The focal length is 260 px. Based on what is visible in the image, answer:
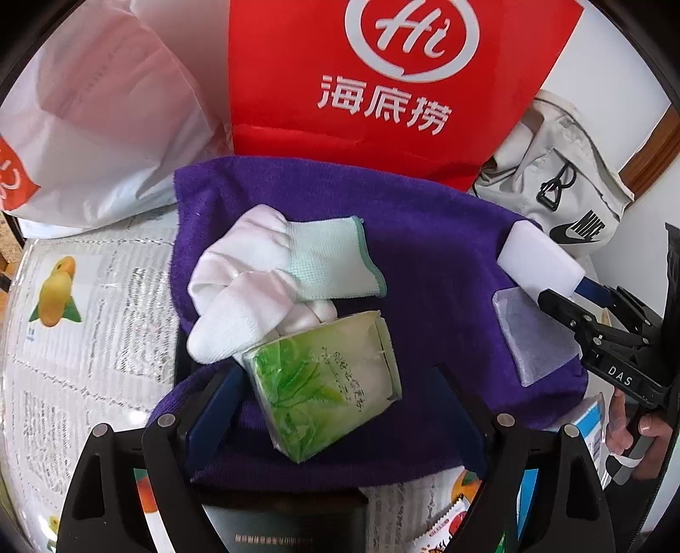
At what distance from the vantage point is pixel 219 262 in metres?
0.119

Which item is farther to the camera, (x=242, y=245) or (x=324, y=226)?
(x=324, y=226)

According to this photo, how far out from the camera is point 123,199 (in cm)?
13.1

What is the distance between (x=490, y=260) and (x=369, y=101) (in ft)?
0.588

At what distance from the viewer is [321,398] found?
0.111 meters

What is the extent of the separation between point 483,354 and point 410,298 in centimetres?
7.8

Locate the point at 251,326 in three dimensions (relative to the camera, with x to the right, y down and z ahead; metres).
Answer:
(-0.036, 0.013, 0.107)

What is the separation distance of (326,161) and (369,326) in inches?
5.58

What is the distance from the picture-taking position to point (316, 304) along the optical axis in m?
0.155

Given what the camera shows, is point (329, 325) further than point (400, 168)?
No

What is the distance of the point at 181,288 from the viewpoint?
12.0cm

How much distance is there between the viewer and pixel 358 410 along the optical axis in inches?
4.68

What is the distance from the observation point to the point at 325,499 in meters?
0.084

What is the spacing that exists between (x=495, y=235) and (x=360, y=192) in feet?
0.504

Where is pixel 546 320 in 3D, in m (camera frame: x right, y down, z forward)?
(0.201, 0.023, 0.190)

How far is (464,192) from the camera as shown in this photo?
0.225m

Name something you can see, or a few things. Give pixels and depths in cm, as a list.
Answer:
- white gloves (264,281): 12.6 cm
- purple towel (438,272): 20.3 cm
- green tissue pack (325,385): 11.3 cm

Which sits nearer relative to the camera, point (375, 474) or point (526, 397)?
point (375, 474)
